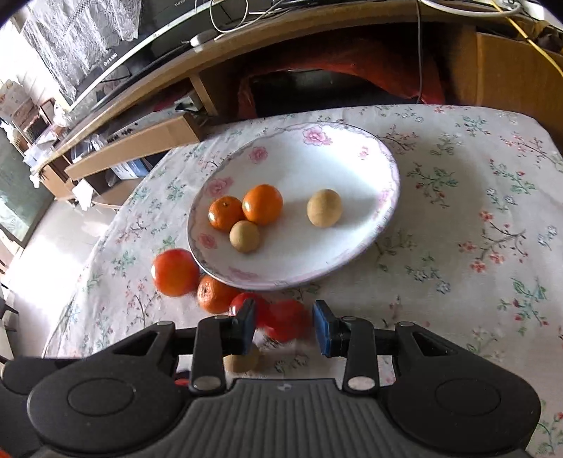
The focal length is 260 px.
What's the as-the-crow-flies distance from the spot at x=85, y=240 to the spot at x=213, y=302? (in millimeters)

1696

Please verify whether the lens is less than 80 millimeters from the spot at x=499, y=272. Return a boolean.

False

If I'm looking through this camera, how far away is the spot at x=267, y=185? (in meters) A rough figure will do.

0.21

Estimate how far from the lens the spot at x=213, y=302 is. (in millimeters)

179

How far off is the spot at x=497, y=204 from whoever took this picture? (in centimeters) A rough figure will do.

16

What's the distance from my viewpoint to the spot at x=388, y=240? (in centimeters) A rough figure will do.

18

